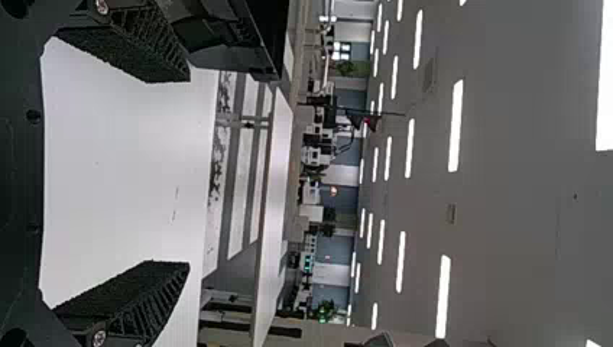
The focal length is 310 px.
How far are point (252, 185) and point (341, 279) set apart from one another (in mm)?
9789

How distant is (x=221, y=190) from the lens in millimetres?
2984

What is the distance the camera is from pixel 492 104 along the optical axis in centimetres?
346.6

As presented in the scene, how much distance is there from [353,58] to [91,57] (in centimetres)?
1200.2

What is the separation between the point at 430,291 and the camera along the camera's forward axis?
4788 mm

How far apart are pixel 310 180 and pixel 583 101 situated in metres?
7.931

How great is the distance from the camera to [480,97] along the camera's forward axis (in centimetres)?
374.5

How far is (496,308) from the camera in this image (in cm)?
296.5

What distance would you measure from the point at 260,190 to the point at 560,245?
3.496 meters

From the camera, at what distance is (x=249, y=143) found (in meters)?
3.822

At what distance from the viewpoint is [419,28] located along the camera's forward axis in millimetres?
6807

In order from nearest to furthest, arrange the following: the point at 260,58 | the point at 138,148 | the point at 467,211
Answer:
the point at 138,148 < the point at 260,58 < the point at 467,211

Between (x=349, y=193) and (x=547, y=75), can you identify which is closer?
(x=547, y=75)

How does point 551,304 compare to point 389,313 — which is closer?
point 551,304

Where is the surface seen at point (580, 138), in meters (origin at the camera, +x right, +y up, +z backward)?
(1.913, 0.238, -2.170)

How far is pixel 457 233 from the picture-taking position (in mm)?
4026

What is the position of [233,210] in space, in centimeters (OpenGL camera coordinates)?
(-78.9, -41.4, -338.7)

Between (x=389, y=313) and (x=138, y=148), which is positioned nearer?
(x=138, y=148)

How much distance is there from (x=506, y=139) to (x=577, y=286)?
1506 millimetres

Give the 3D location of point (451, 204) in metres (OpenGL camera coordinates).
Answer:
(1.992, -0.447, -4.291)

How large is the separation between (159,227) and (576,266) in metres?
2.673

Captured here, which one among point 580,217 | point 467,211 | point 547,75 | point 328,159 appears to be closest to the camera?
point 580,217

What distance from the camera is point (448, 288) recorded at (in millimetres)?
4112
